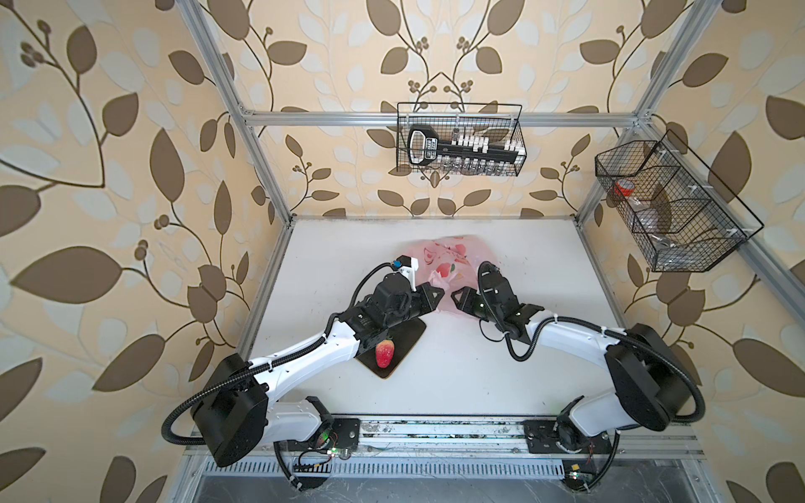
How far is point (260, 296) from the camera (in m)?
1.07
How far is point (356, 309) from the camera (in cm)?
61.9
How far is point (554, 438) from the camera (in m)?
0.74
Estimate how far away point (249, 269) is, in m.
1.02
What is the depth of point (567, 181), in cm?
112.6
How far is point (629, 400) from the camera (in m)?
0.46
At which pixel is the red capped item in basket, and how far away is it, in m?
(625, 187), 0.895 m
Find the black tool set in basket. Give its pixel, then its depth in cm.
(425, 147), 86.0 cm
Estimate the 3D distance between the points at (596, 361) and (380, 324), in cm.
38.7
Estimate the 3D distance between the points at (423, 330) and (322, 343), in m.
0.44
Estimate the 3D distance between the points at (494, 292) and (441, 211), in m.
0.62
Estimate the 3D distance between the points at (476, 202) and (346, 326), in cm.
80.7
